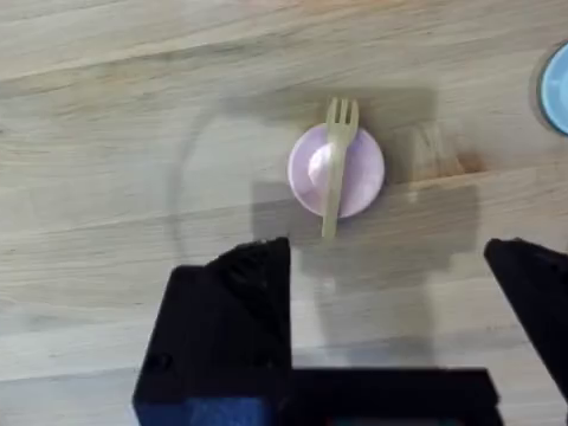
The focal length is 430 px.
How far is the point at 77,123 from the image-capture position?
381mm

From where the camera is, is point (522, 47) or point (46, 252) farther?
point (46, 252)

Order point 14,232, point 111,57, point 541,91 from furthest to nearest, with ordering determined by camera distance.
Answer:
point 14,232 > point 111,57 > point 541,91

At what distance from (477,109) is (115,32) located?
12.16 inches

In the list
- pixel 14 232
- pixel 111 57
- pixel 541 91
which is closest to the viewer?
pixel 541 91

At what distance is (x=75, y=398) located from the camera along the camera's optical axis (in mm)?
419

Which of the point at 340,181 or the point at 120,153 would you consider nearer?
the point at 340,181

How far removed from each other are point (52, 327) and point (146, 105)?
0.227 metres

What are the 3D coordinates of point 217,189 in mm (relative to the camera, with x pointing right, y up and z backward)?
(-58, 20, -379)

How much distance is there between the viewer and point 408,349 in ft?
1.266

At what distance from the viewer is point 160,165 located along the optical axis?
0.380 m

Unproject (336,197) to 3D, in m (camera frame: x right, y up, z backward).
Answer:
(0.044, 0.013, -0.357)

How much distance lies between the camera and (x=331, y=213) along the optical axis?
359 mm

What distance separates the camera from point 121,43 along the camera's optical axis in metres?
0.368

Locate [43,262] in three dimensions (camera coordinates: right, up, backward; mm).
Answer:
(-223, -45, -402)

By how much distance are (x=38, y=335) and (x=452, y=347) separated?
38.6cm

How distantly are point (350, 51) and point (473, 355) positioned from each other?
286 millimetres

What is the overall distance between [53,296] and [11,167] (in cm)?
12.3

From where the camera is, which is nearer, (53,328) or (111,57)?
(111,57)

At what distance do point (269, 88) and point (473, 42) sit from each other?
16.9 centimetres

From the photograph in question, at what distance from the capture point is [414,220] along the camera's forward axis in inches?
14.53

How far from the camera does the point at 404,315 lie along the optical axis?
382 mm

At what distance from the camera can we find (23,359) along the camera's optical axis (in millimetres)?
418
